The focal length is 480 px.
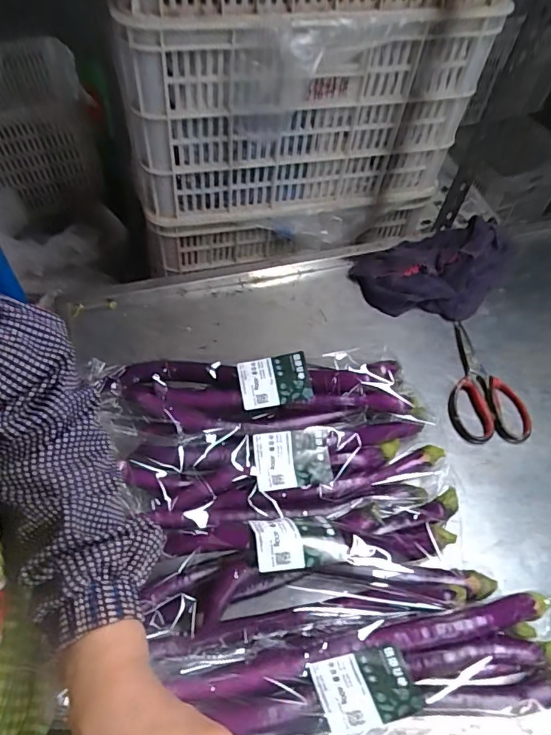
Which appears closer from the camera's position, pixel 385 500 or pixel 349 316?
pixel 385 500

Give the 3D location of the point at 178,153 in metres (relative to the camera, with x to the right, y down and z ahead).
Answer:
(-0.163, -0.355, 0.826)

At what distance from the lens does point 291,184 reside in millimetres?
956

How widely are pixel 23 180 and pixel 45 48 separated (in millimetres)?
401

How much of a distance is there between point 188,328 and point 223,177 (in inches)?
14.07

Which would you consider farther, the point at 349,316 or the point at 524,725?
the point at 349,316

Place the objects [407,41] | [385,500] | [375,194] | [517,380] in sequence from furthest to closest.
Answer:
1. [375,194]
2. [407,41]
3. [517,380]
4. [385,500]

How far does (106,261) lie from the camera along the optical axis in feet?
4.520

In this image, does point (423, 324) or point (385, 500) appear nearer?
point (385, 500)

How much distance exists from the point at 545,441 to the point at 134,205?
4.876ft

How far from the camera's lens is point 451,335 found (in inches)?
28.11

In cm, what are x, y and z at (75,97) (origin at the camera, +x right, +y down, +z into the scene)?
(-58.2, -77.8, 143.4)

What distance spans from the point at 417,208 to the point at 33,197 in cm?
119.9

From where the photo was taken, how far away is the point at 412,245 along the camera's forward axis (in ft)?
2.582

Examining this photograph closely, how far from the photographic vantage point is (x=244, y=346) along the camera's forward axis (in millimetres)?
690

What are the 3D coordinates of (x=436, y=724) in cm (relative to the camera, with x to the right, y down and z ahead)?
(14.4, 31.9, 42.0)

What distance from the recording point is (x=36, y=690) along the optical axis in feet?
1.243

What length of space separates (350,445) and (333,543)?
0.127 meters

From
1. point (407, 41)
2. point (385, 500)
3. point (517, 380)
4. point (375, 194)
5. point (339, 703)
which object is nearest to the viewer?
point (339, 703)

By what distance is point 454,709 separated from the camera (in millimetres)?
423

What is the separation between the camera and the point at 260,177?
919 millimetres

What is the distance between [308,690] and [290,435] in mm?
233

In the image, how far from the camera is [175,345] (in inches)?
26.19
